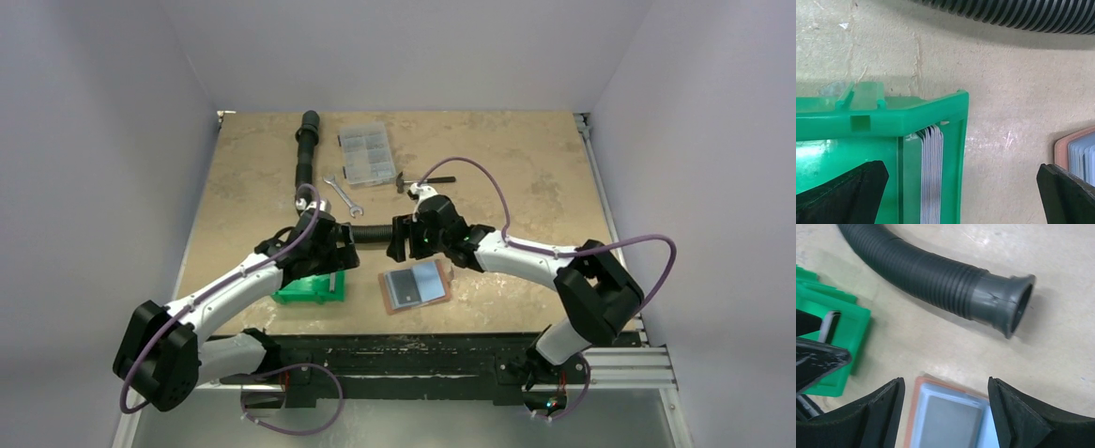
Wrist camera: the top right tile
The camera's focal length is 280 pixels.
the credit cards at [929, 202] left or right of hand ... left
